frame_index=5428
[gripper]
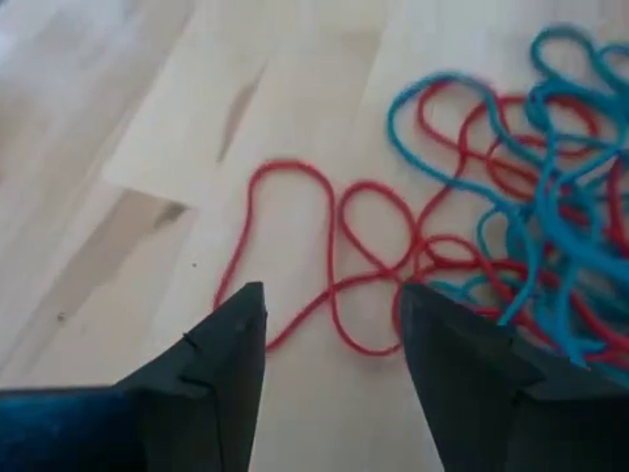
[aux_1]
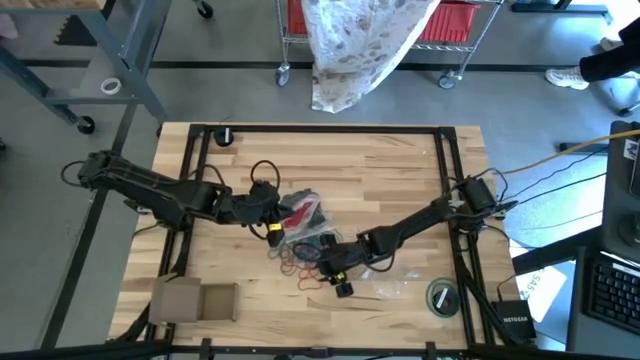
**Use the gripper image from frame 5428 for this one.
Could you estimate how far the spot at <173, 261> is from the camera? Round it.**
About 15 centimeters from the camera.

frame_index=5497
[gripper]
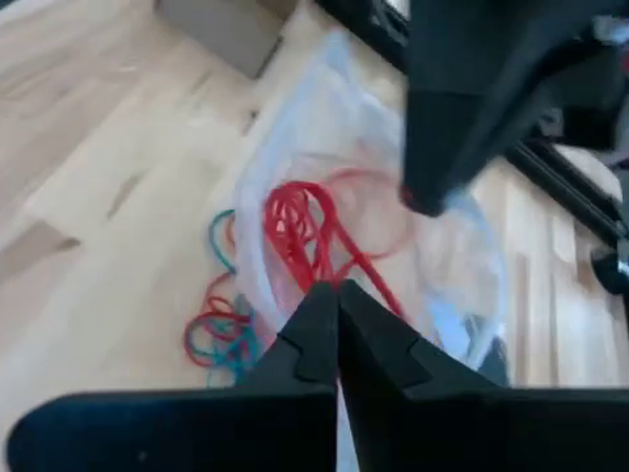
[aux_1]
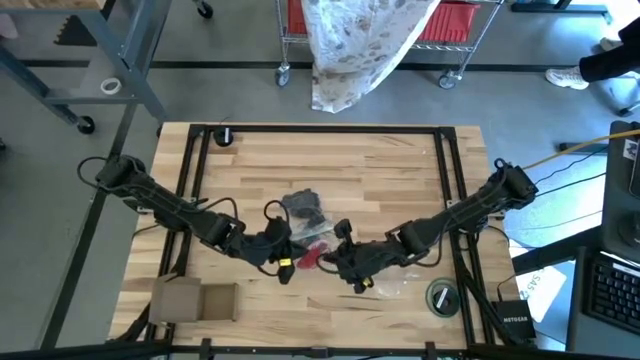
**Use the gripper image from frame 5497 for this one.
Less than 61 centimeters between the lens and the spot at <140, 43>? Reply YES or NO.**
YES

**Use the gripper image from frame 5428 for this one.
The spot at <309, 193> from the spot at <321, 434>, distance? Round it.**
approx 8 centimeters

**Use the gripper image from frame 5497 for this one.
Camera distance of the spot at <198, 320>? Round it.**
27 centimeters or so.

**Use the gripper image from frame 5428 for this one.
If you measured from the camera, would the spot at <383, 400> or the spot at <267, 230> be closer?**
Looks like the spot at <383, 400>.

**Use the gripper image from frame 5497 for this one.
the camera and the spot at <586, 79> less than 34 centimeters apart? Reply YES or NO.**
YES

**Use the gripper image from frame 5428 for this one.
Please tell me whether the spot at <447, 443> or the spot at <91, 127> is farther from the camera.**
The spot at <91, 127> lies farther out.

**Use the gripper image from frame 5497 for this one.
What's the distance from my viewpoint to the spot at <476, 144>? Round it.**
I'd say 13 centimeters.

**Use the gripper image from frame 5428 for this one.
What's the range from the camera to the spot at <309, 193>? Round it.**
Looks like 16 centimeters.

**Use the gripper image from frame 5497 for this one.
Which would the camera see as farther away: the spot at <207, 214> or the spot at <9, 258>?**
The spot at <207, 214>.

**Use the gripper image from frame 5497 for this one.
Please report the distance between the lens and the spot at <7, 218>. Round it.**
Close to 23 centimeters.

